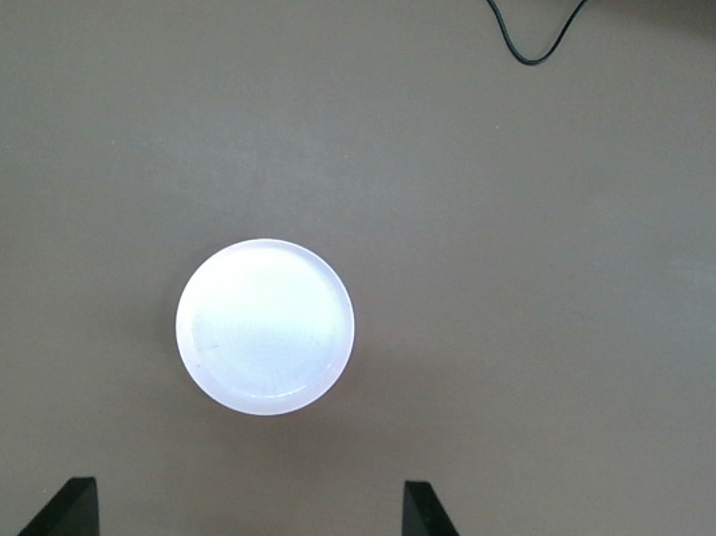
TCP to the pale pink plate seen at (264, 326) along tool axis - 393mm
